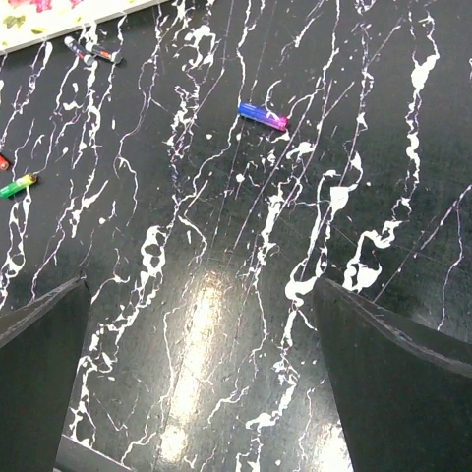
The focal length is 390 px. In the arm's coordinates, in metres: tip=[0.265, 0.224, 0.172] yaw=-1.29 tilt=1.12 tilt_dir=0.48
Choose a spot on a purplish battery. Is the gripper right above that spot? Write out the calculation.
Purplish battery: at (263, 115)
Where the gripper would land: (283, 304)
Offset right in the picture ≈ -0.006 m
Offset up in the picture ≈ 0.150 m
Picture right, in the arm's axes = (cos(yaw), sin(yaw)) = (cos(-1.29), sin(-1.29)) = (0.277, -0.961)
Picture up, in the arm's axes = (-sin(yaw), cos(yaw)) = (0.961, 0.277)
Move = offset right * picture right + offset up * picture up = -0.006 * (0.277, -0.961) + 0.150 * (0.961, 0.277) = (0.142, 0.047) m
New position = tip + move = (0.265, 0.224) + (0.142, 0.047) = (0.407, 0.271) m
Length of the move = sqrt(0.142^2 + 0.047^2) = 0.150 m
Lined up (within 0.02 m)? 0.150 >= 0.02, so no
